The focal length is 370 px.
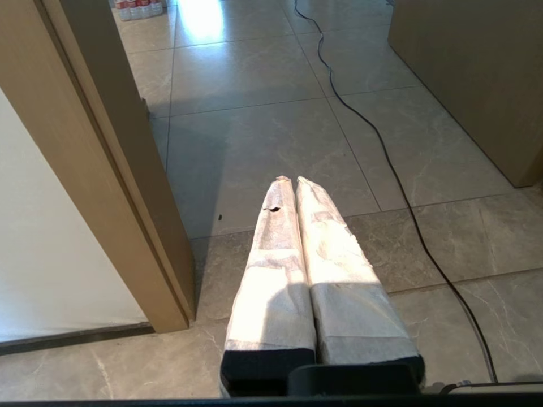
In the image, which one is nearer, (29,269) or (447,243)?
(29,269)

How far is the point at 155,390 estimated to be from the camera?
71.7 cm

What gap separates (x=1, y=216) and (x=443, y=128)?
4.198 ft

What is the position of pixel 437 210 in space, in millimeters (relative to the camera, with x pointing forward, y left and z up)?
(1028, -457, -21)

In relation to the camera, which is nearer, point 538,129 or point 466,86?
point 538,129

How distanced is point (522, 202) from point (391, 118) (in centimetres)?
50.1

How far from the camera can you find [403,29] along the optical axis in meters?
1.574

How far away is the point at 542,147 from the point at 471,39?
0.427m

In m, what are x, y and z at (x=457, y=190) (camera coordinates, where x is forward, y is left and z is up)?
(1.079, -0.536, 0.037)

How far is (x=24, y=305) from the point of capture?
2.211ft

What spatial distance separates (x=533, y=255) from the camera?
36.19 inches

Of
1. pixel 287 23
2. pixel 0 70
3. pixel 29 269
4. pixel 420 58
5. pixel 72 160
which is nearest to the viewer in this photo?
pixel 0 70

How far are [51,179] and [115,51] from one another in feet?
0.647

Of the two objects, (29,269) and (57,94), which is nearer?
(57,94)

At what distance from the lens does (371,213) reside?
1.025m

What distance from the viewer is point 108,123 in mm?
441

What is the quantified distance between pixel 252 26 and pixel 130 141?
1.673 meters

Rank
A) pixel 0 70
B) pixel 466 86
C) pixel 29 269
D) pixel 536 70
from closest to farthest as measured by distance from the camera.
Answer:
pixel 0 70 → pixel 29 269 → pixel 536 70 → pixel 466 86

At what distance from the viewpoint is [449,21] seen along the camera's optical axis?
126.7 centimetres

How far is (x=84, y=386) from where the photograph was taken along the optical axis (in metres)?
0.722

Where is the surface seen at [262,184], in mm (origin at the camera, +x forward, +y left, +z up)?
(1123, 26, 55)

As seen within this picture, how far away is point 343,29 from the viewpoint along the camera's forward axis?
190.8 centimetres

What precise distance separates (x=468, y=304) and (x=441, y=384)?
0.201 m
